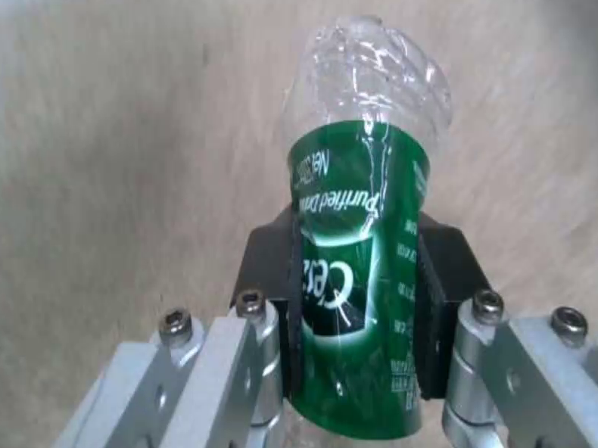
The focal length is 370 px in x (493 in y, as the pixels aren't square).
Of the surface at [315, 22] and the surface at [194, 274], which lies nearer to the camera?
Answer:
Should be the surface at [194, 274].
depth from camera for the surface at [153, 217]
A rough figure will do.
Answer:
276 mm or so.
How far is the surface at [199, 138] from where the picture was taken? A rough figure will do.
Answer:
291 mm, roughly.
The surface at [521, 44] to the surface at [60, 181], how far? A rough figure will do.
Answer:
Roughly 389 mm.
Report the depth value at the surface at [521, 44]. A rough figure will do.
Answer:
It's roughly 307 mm from the lens.
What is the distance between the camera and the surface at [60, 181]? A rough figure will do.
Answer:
Maybe 292 mm.
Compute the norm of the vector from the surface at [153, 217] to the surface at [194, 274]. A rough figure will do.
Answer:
~46 mm
